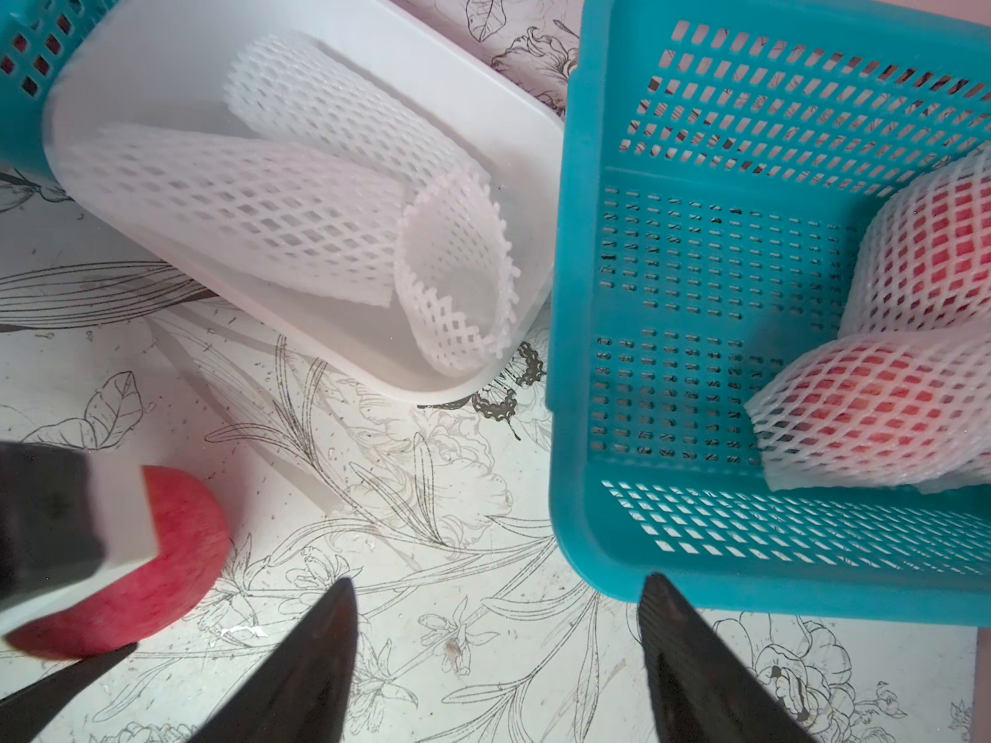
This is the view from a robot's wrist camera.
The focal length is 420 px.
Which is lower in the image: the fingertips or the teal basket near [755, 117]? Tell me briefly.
In the image, the fingertips appear lower than the teal basket near [755, 117].
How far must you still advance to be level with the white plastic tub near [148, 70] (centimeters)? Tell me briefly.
Close to 19.4 centimetres.
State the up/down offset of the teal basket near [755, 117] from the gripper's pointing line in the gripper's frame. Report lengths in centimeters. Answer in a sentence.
Offset is 9.9 centimetres up.
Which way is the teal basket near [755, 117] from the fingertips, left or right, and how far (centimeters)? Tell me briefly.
Approximately 15.0 centimetres right.
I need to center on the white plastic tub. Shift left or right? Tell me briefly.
Easy: left.
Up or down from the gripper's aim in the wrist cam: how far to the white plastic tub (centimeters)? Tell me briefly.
A correction of 11.8 centimetres up.
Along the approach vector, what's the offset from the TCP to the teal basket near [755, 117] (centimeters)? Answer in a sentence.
That'd be 22.2 centimetres.
